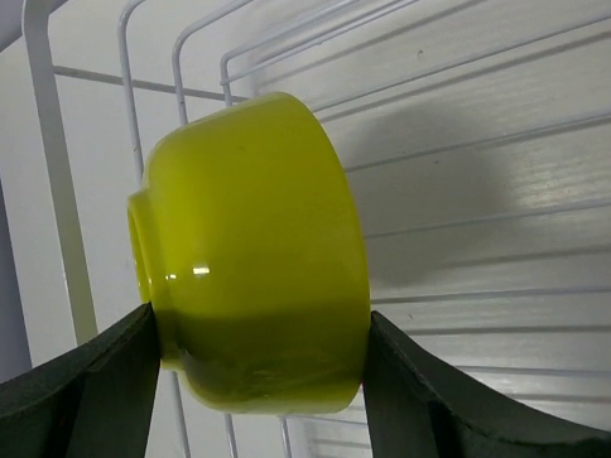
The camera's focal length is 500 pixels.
> What's the distance from my viewpoint to the spot at pixel [562, 105]? A rough figure will do.
about 20 centimetres
> Given the spot at pixel [153, 453] and the spot at pixel [234, 183], return the one farther from the camera.
the spot at pixel [153, 453]
> depth check: the spot at pixel [82, 410] vs the spot at pixel [208, 58], which is farther
the spot at pixel [208, 58]
> i need the depth for the spot at pixel [82, 121]
A rough figure will do.
about 37 centimetres
> What's the range from the camera to the spot at pixel [390, 92]? A rough figure will do.
about 24 centimetres
> I'm wondering how far the spot at pixel [208, 58] is from the spot at pixel [562, 105]. A rough figure will do.
about 19 centimetres
> How much distance lies between the spot at pixel [234, 183] and the spot at pixel [390, 92], point to point? A rough figure will do.
about 13 centimetres
